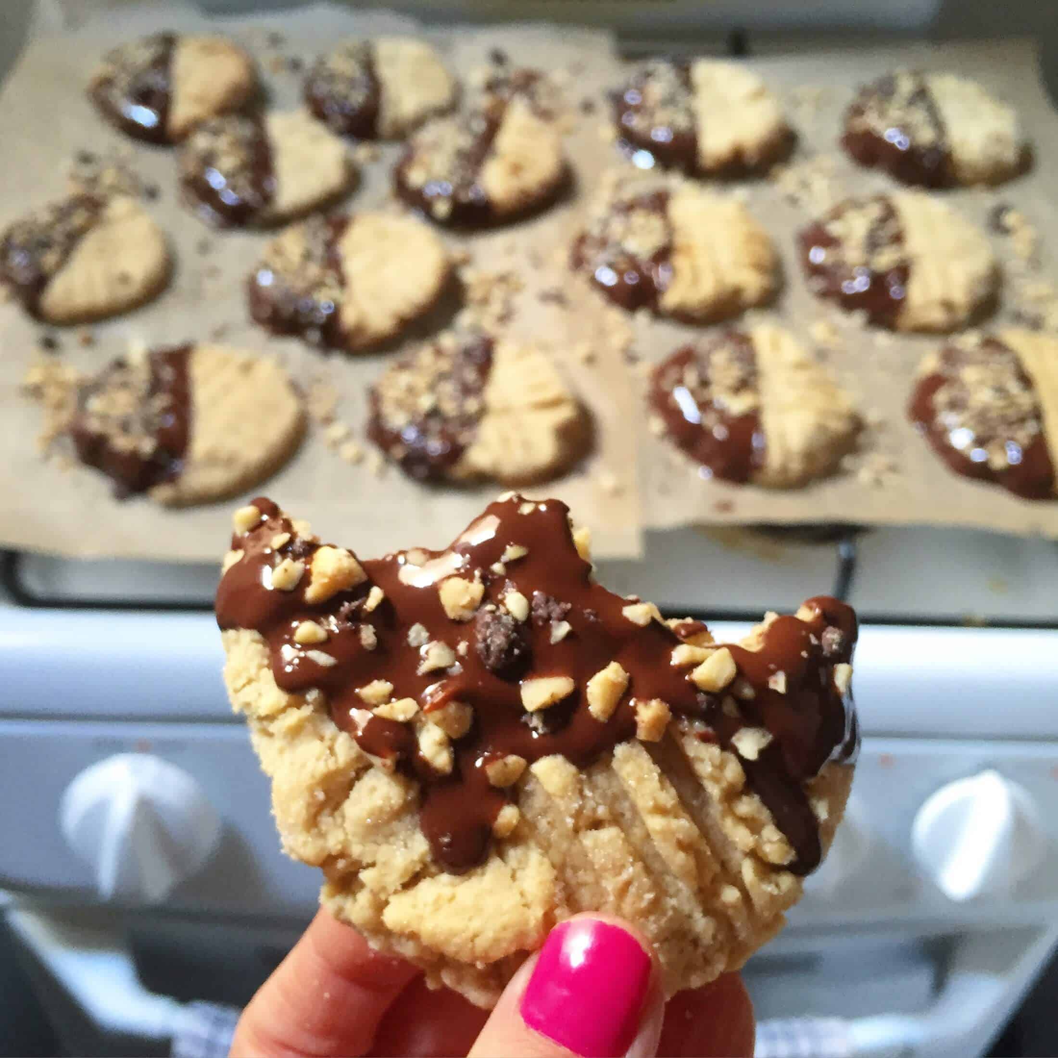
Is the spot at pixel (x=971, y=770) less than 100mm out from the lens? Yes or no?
no
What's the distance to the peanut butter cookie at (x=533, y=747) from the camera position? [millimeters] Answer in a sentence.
The camera is separated from the peanut butter cookie at (x=533, y=747) by 142mm.
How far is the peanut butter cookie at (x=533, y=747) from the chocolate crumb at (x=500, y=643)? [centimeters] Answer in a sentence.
The segment joining the peanut butter cookie at (x=533, y=747) and the chocolate crumb at (x=500, y=643) has a length of 1.1cm.
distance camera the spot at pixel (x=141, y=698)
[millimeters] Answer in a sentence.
The distance from the camera to the spot at pixel (x=141, y=698) is 197mm.
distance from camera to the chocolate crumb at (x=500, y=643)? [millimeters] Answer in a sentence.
The distance from the camera to the chocolate crumb at (x=500, y=643) is 141mm.
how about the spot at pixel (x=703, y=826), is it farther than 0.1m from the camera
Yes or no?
yes
